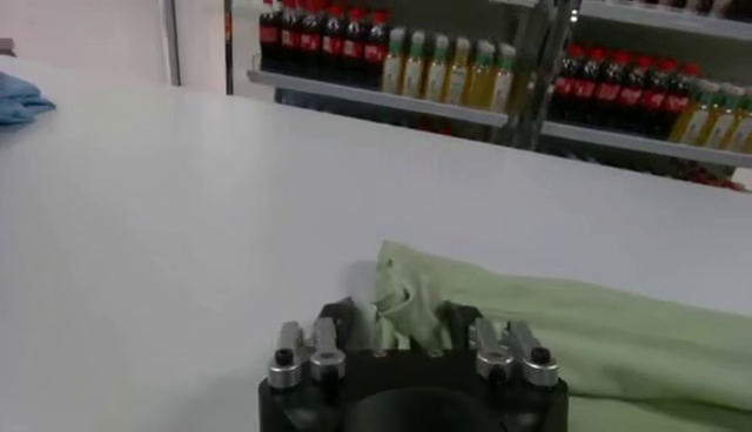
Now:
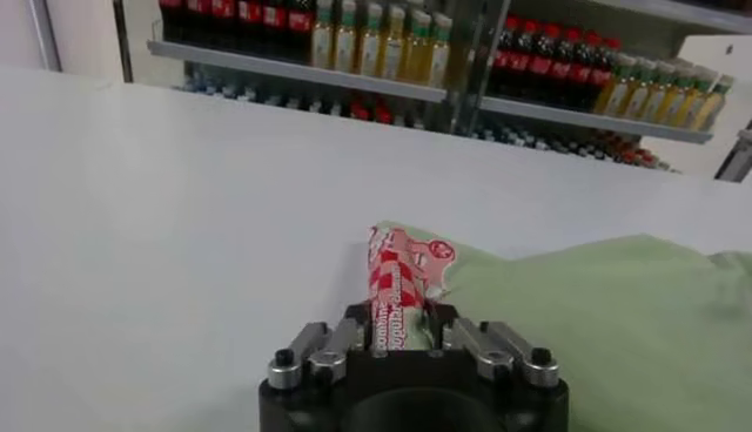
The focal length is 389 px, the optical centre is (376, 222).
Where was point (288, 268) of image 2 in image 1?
[319, 208]
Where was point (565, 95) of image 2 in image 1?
[636, 122]
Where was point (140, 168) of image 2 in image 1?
[227, 143]
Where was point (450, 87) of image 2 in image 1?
[512, 112]
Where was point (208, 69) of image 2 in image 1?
[294, 95]
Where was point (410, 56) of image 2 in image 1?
[473, 83]
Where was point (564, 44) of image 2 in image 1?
[635, 70]
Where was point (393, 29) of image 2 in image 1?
[457, 59]
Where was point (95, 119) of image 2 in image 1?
[201, 113]
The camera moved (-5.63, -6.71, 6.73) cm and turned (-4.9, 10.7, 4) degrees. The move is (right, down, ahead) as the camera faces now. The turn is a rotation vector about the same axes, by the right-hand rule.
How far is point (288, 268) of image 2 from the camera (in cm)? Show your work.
Match in image 1: (319, 208)
Lens distortion: small
Without the rotation = (319, 208) rotated by (4.9, -10.7, -4) degrees = (239, 180)
Shift in y = 180 - 268 = -88 px
Pixels from centre = 180 - 222 = -42 px
Depth = (focal length · move down - pixels from centre · move ahead) / shift = (389 · (-6.71) - (-42) · 6.73) / (-88) = (-2610.19 - (-282.66)) / (-88) = -2327.53 / (-88) = 26.4 cm
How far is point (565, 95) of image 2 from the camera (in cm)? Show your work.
Match in image 1: (636, 122)
Lens distortion: small
Without the rotation = (636, 122) rotated by (4.9, -10.7, -4) degrees = (539, 83)
Shift in x = 539 - 565 = -26 px
Pixels from centre = 539 - 376 = 163 px
Depth = (focal length · move right - pixels from centre · move ahead) / shift = (389 · (-5.63) - 163 · 6.73) / (-26) = (-2190.07 - 1096.99) / (-26) = -3287.06 / (-26) = 126.4 cm
